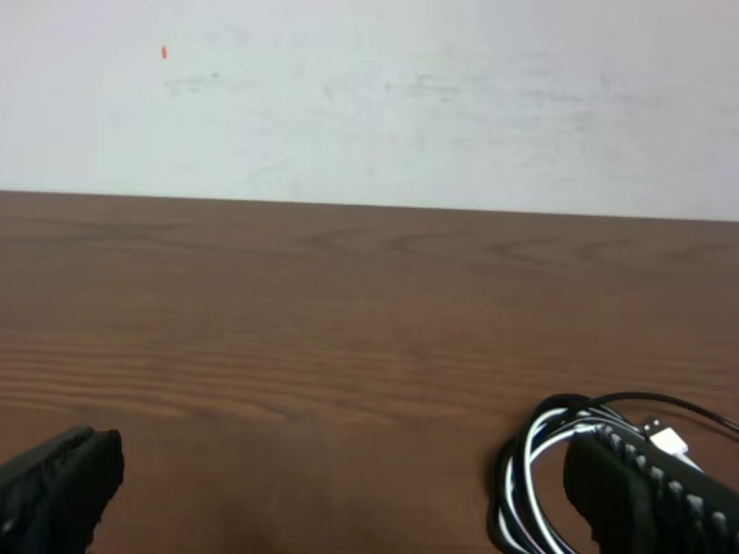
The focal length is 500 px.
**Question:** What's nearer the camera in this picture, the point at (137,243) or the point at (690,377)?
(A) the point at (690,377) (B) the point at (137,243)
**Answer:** A

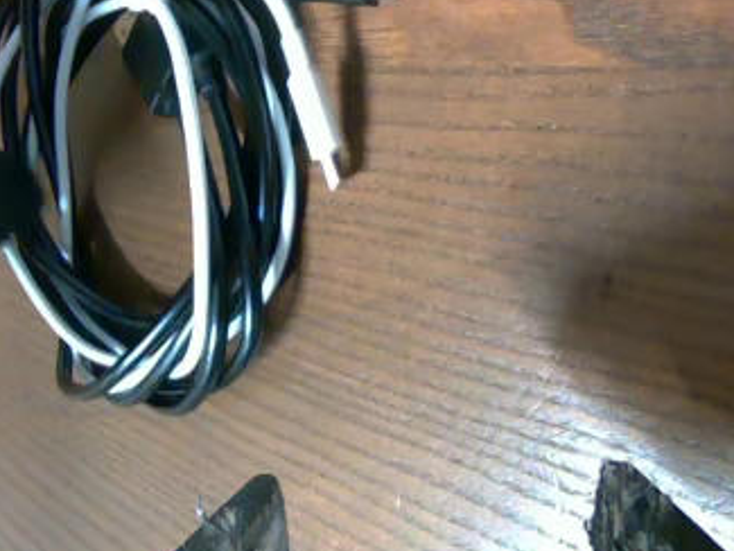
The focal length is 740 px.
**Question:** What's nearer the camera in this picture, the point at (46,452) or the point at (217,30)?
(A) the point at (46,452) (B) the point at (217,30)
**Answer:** B

